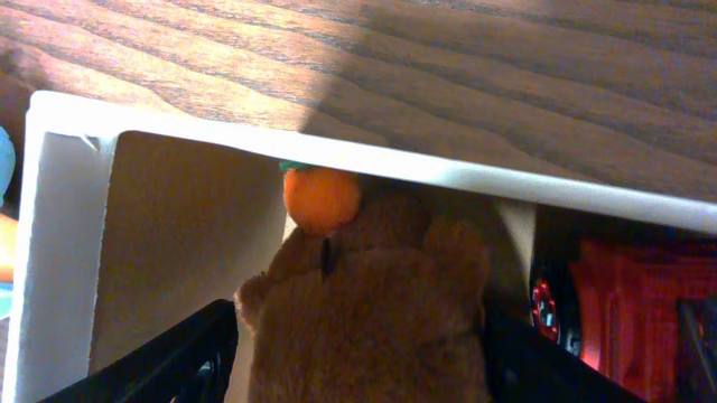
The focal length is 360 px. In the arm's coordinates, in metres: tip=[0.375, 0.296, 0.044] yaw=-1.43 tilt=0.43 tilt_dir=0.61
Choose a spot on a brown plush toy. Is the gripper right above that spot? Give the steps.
Brown plush toy: pixel (370, 302)
Spot straight below the gripper: (354, 333)
Offset right in the image ≈ 0.006 m
Offset up in the image ≈ 0.013 m
Image right, in the arm's axes = (cos(yaw), sin(yaw)) = (cos(-1.43), sin(-1.43)) = (0.140, -0.990)
Image up, in the arm's axes = (-sin(yaw), cos(yaw)) = (0.990, 0.140)
Move = offset right * image right + offset up * image up = 0.006 * (0.140, -0.990) + 0.013 * (0.990, 0.140) = (0.014, -0.004) m
New position = tip + move = (0.375, 0.296) + (0.014, -0.004) = (0.389, 0.292) m
Length of the move = sqrt(0.014^2 + (-0.004)^2) = 0.015 m
Lined up (within 0.02 m)? 0.015 < 0.02, so yes
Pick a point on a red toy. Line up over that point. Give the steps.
Red toy: pixel (627, 314)
Spot straight below the gripper: (354, 333)
Offset right in the image ≈ 0.068 m
Offset up in the image ≈ 0.008 m
Image right, in the arm's axes = (cos(yaw), sin(yaw)) = (cos(-1.43), sin(-1.43)) = (0.140, -0.990)
Image up, in the arm's axes = (-sin(yaw), cos(yaw)) = (0.990, 0.140)
Move = offset right * image right + offset up * image up = 0.068 * (0.140, -0.990) + 0.008 * (0.990, 0.140) = (0.017, -0.066) m
New position = tip + move = (0.375, 0.296) + (0.017, -0.066) = (0.392, 0.230) m
Length of the move = sqrt(0.017^2 + (-0.066)^2) = 0.068 m
Lined up already (within 0.02 m)? 0.068 >= 0.02, so no
